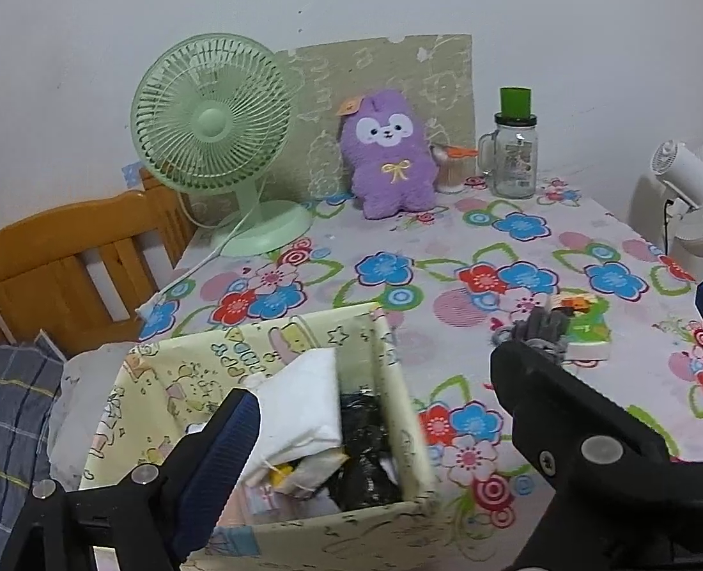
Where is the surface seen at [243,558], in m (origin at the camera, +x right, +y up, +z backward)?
(-0.055, -0.129, -0.150)

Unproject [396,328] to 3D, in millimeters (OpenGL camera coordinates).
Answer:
(45, -43, -388)

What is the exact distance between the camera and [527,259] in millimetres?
454

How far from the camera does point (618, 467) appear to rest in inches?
1.84

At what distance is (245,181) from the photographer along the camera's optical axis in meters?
0.51

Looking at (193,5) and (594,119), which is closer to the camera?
(193,5)

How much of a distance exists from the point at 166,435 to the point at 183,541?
23.3cm

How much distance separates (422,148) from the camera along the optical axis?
23.50 inches

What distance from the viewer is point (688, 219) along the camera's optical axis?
2.034 feet

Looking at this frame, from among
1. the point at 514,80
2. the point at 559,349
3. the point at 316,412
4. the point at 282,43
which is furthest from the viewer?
the point at 514,80

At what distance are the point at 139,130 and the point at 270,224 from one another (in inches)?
10.04

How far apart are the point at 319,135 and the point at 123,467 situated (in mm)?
610

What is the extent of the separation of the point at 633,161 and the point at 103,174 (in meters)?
1.16

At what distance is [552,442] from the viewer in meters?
0.07

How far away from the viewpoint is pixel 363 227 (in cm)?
59.3

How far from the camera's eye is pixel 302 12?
0.54 m

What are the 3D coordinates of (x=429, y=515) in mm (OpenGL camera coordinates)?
(31, -98, -145)

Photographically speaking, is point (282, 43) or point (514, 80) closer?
point (282, 43)

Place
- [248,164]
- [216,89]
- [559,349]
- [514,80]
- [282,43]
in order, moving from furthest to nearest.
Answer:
[514,80], [282,43], [248,164], [216,89], [559,349]

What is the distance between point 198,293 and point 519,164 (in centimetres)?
52.7

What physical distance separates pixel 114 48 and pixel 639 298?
894 millimetres

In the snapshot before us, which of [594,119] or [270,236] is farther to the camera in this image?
[594,119]

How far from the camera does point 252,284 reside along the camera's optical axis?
0.51 m
